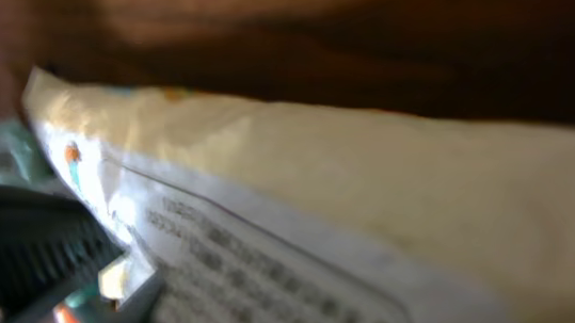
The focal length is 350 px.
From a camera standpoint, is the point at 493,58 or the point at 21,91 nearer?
the point at 493,58

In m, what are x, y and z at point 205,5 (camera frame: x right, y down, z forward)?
(-0.026, -0.049, 0.107)

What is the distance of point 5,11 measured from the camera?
21.6cm

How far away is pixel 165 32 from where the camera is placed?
0.400ft

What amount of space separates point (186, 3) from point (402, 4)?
2.81 inches

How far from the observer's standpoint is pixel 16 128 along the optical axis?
22.7cm

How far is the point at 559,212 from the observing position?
4.9cm

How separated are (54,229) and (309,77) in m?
0.125

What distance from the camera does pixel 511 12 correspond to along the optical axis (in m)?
0.063

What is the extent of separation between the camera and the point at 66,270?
0.143 meters

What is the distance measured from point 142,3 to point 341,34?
0.277 ft

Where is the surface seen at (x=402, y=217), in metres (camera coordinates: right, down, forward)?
(0.017, 0.008, 0.052)

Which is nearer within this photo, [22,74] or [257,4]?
[257,4]

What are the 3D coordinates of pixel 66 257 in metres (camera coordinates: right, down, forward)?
(-0.095, 0.042, 0.142)

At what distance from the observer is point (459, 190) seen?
0.173 feet

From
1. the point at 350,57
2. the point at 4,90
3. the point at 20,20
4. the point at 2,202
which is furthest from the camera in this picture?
the point at 4,90

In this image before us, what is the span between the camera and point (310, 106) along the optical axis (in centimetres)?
9.0

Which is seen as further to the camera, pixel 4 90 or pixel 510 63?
pixel 4 90

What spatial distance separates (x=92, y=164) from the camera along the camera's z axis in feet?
0.296

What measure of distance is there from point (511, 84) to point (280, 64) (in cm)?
5.4

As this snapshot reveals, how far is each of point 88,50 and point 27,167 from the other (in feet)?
0.389

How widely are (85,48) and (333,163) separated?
15.6cm

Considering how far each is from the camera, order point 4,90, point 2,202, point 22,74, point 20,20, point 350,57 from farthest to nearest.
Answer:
1. point 4,90
2. point 22,74
3. point 20,20
4. point 2,202
5. point 350,57
